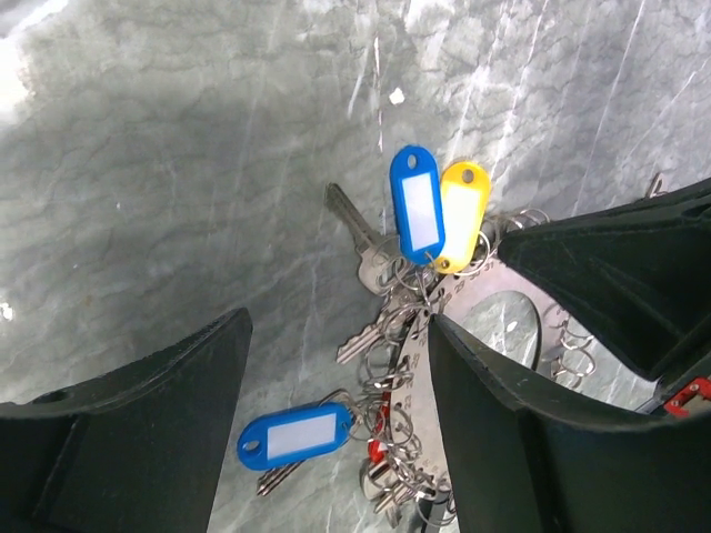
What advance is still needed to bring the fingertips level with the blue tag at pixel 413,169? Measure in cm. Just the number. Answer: 6.0
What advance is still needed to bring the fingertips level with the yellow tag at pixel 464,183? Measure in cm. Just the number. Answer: 6.7
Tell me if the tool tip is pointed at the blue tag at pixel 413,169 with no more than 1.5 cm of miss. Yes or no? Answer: No
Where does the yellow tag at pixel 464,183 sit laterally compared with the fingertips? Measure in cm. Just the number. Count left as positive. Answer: -5.3
